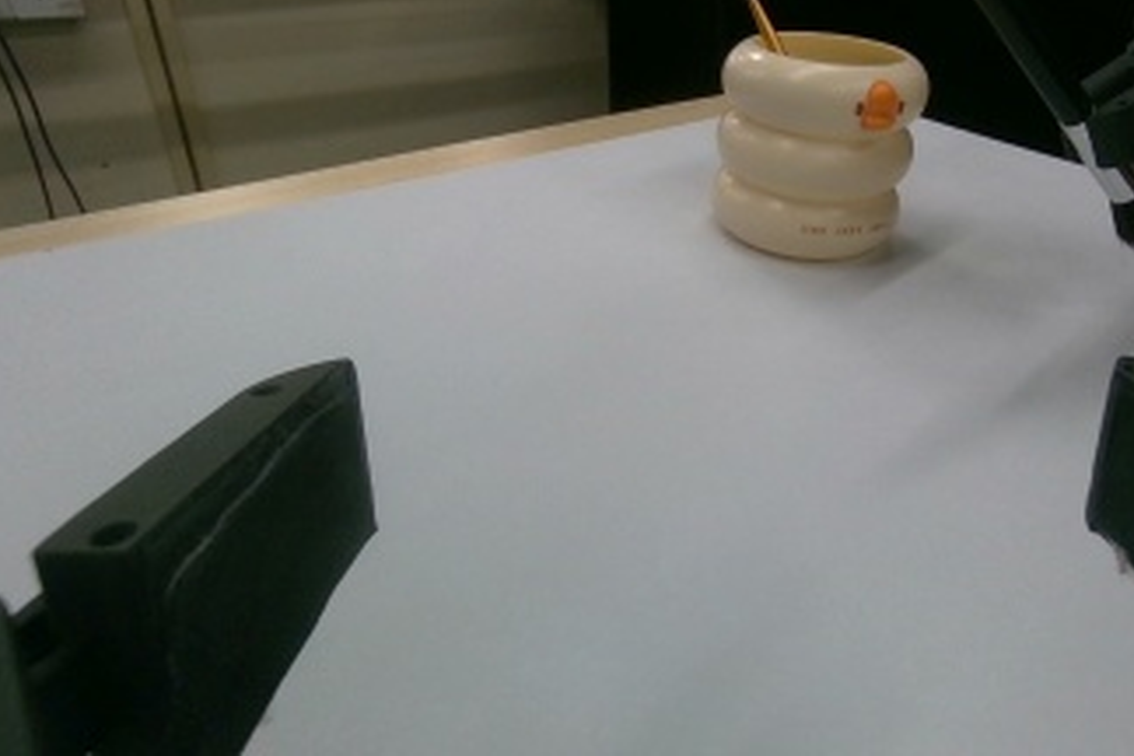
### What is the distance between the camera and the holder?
36 centimeters

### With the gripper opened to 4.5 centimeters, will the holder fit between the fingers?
No

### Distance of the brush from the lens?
26 centimeters

